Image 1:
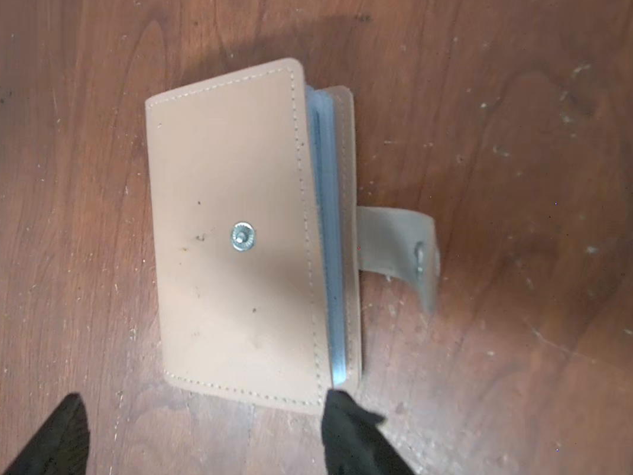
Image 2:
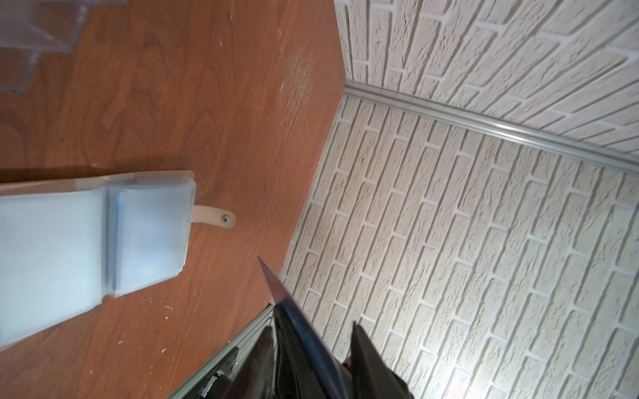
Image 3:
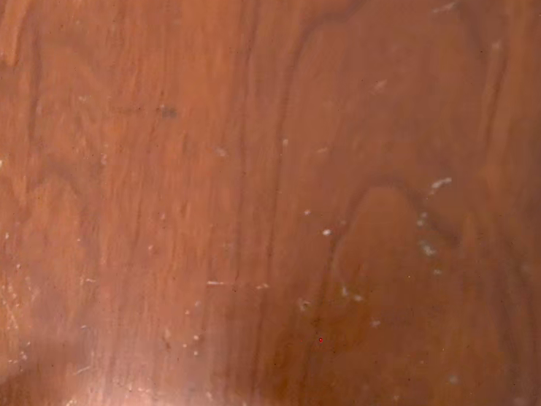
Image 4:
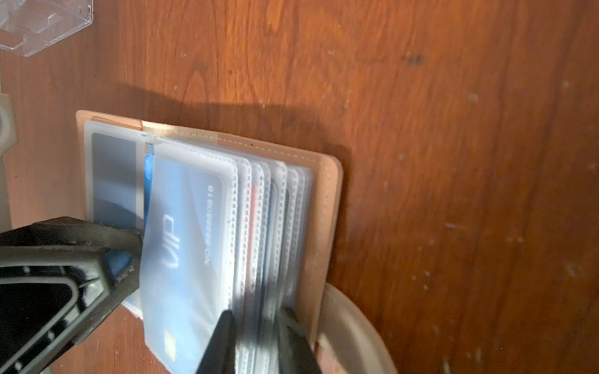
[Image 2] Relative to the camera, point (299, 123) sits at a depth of 18.5 inches.
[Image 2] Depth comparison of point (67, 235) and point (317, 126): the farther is point (317, 126).
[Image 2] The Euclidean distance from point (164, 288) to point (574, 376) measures 37.8 inches.
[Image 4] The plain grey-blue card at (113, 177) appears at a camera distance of 5.4 inches.
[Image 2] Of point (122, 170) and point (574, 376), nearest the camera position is point (122, 170).
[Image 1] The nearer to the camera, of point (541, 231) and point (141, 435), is point (541, 231).
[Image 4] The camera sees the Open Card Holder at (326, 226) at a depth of 3.6 inches.
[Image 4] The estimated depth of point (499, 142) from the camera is 2.7 inches.
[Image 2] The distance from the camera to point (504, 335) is 24.1 inches.
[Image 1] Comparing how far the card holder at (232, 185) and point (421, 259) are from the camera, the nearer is the card holder at (232, 185).
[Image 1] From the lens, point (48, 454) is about 2.6 inches away.
